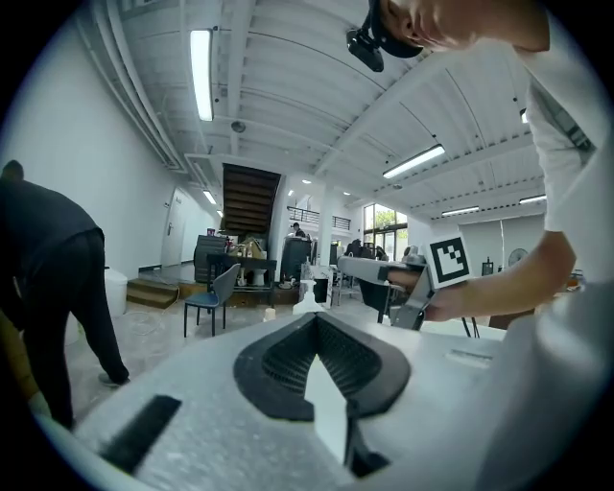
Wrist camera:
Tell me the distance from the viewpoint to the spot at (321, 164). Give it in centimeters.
264.0 cm.
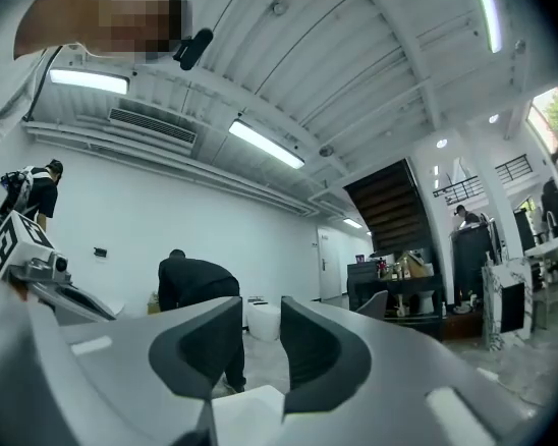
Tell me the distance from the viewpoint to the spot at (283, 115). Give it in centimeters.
175.6 cm.
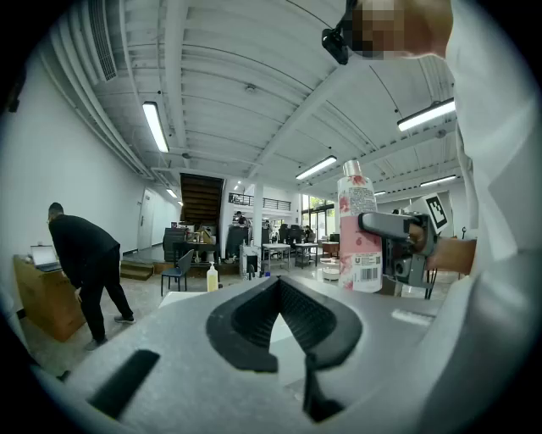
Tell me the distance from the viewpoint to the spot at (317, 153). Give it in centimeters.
260.0 cm.
